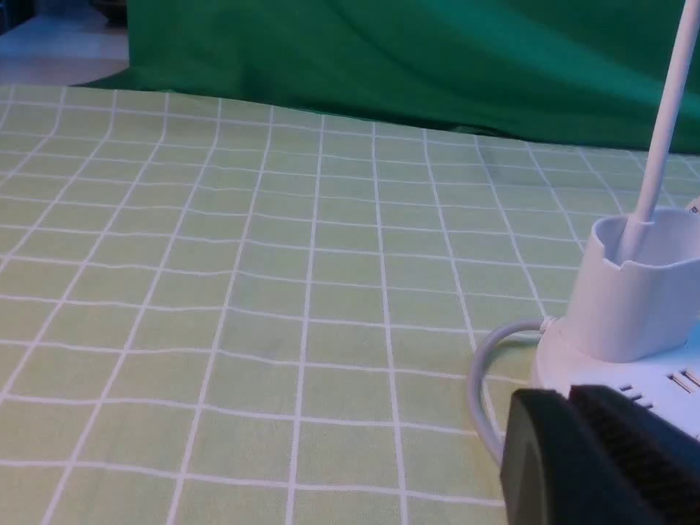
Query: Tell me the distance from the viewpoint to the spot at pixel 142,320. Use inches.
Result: The depth is 14.7 inches.
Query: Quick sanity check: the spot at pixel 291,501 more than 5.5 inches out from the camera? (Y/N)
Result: Y
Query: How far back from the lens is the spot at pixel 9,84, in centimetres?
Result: The spot at pixel 9,84 sits about 63.5 centimetres away.
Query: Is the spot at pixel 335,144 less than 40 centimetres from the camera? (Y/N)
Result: N
